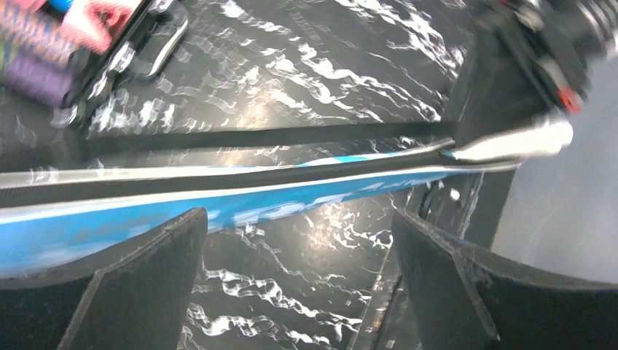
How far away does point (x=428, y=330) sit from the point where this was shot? 10.9 centimetres
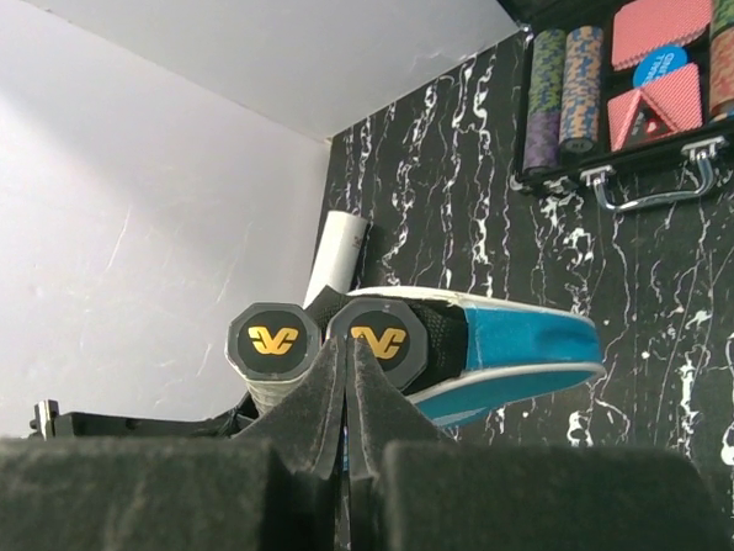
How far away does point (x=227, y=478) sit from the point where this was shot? 3.2 centimetres
